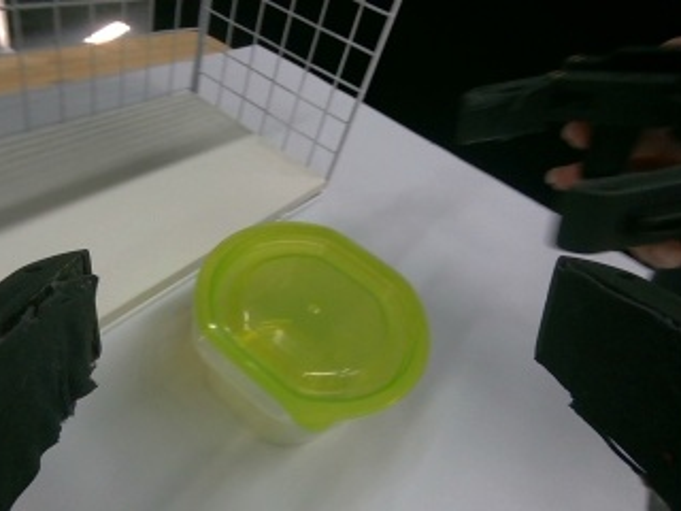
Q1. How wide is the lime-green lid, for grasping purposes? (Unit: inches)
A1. 3.9 inches or so.

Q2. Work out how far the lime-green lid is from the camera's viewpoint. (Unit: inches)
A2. Roughly 8.2 inches from the viewpoint.

